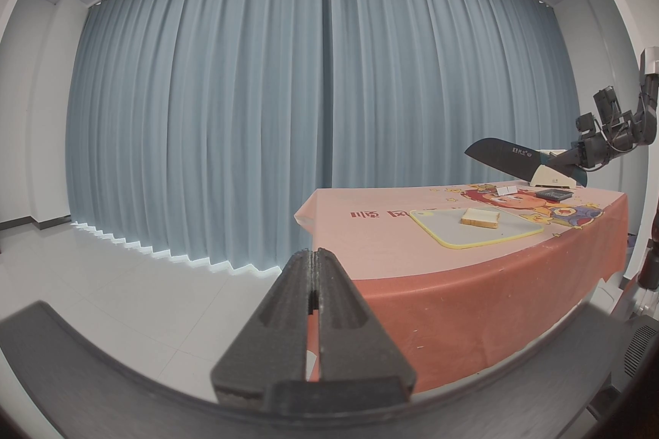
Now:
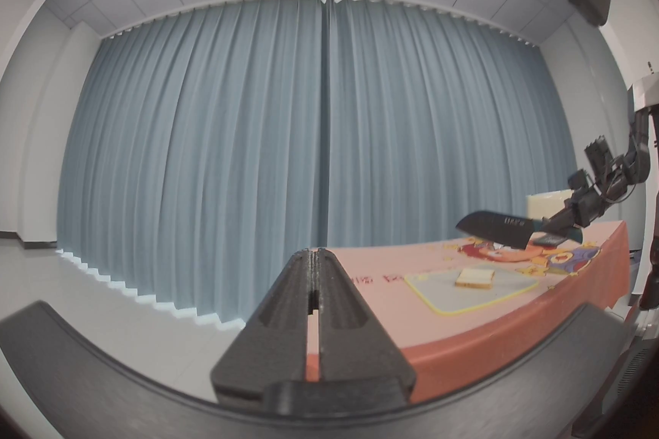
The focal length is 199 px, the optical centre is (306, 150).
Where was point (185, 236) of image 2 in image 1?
[193, 189]
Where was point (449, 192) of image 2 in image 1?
[453, 141]
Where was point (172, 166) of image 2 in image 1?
[174, 122]
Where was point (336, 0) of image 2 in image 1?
out of view
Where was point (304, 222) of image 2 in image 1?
[308, 167]
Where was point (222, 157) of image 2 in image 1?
[223, 108]
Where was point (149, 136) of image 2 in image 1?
[148, 95]
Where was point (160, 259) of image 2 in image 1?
[171, 214]
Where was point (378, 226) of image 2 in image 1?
[382, 171]
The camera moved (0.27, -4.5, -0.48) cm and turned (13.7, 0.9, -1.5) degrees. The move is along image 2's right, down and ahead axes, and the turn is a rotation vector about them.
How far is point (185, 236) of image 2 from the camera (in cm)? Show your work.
In image 1: (193, 189)
Lens distortion: too large to triangulate
Depth by eye ≈ 121.0 cm
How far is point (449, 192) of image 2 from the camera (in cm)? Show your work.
In image 1: (453, 141)
Lens distortion: too large to triangulate
Depth by eye ≈ 123.3 cm
